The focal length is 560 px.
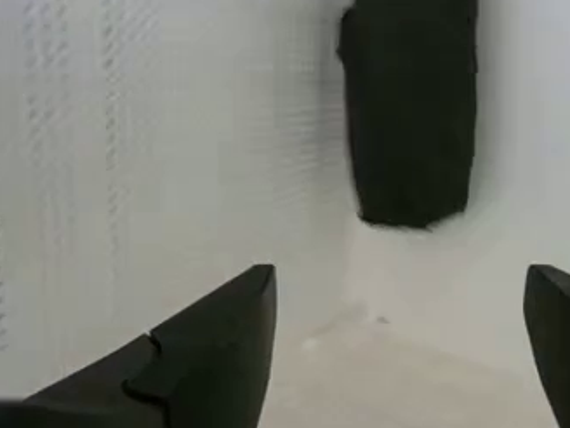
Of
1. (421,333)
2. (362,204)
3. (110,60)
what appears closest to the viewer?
(110,60)

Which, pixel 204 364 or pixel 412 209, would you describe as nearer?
pixel 204 364

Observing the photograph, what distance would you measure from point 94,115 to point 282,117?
0.070 m

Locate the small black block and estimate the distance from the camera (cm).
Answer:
[416,58], 17.6 cm

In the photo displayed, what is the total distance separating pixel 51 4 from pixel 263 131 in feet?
0.258

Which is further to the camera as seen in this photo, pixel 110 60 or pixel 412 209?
pixel 412 209

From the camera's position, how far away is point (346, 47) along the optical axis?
0.197 meters

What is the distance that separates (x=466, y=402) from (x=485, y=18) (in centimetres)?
15.9

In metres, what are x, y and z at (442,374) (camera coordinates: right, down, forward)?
(0.069, 0.071, 0.244)

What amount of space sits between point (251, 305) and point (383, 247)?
0.168 meters

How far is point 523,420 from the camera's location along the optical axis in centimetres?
22.5

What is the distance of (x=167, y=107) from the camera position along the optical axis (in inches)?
6.28

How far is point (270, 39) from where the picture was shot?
18.3cm

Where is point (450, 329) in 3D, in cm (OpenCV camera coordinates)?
(7.1, 4.9, 23.7)

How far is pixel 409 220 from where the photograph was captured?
0.195 meters

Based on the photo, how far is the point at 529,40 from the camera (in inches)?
7.55

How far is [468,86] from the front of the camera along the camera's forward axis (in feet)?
0.603

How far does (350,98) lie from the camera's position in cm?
19.6
